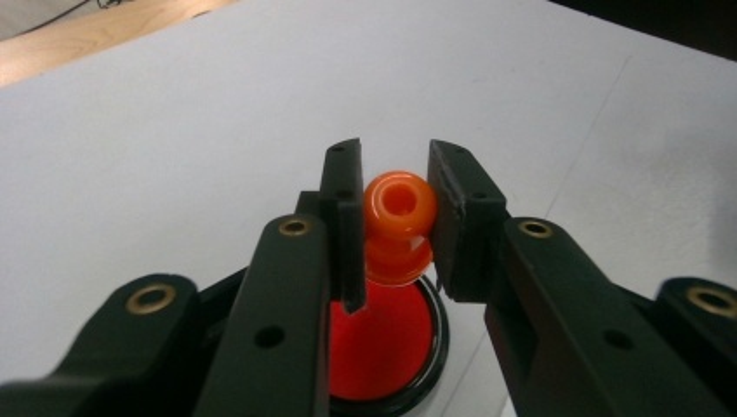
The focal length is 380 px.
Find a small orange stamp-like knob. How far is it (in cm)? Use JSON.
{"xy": [400, 204], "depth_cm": 10.1}
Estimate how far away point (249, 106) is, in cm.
23.3
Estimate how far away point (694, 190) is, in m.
0.23
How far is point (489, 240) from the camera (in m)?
0.08
